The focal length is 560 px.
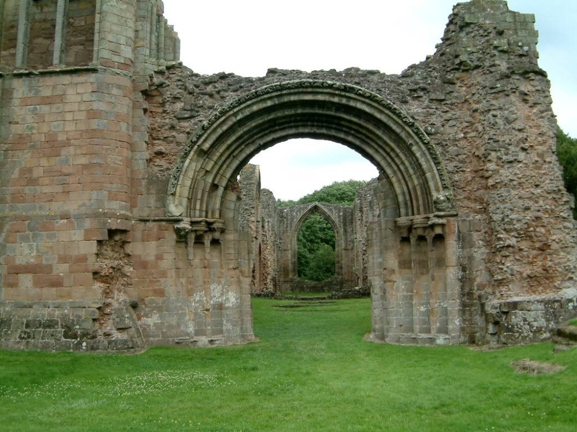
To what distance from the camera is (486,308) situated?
9578 mm

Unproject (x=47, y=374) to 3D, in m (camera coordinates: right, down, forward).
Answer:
(-3.18, 2.09, 7.45)

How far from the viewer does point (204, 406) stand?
19.2ft

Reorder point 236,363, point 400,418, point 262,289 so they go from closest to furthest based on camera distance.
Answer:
1. point 400,418
2. point 236,363
3. point 262,289

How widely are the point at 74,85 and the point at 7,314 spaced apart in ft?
13.7

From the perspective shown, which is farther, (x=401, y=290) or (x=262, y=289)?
(x=262, y=289)

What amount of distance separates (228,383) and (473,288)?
5.11 m

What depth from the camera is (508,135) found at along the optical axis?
9953 millimetres

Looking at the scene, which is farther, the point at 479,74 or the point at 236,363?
the point at 479,74

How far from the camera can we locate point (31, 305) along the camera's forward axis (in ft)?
31.4

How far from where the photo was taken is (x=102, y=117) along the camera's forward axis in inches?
396

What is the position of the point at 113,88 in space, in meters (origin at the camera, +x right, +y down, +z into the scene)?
(-3.16, -2.30, 10.21)

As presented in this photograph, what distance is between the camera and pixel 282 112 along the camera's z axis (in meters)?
10.9

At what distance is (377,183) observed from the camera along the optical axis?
11.4 metres

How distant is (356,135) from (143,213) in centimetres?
435

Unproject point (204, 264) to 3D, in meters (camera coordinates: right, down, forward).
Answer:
(-1.56, 0.91, 10.52)

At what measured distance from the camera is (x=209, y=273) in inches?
415

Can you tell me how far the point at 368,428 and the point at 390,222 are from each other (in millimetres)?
6290

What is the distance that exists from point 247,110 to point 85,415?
661 centimetres

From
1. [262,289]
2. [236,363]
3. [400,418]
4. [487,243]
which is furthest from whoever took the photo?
[262,289]

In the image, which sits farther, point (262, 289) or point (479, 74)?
point (262, 289)

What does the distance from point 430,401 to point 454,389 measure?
67cm

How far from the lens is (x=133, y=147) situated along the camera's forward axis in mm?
10562
